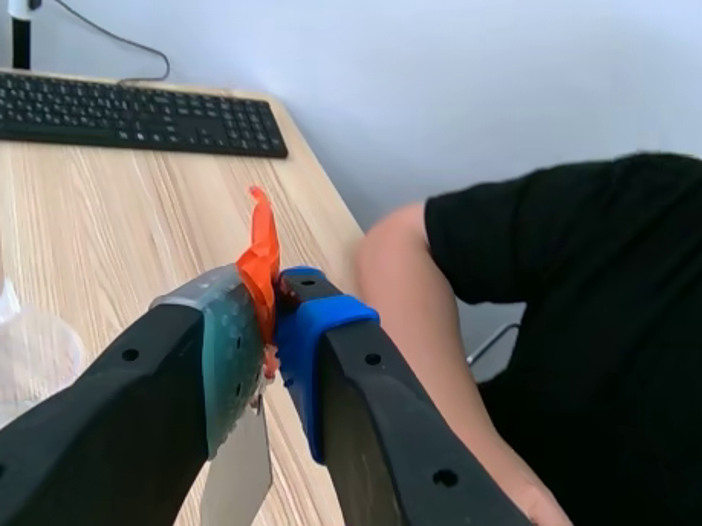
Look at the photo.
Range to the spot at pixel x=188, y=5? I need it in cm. 85.1 cm.
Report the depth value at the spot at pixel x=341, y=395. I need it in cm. 9.0 cm.
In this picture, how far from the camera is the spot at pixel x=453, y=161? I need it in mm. 883 mm.
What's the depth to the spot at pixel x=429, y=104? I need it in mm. 845 mm.
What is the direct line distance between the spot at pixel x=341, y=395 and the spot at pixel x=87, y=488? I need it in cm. 3.7 cm.
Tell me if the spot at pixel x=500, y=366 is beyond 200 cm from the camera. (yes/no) No.
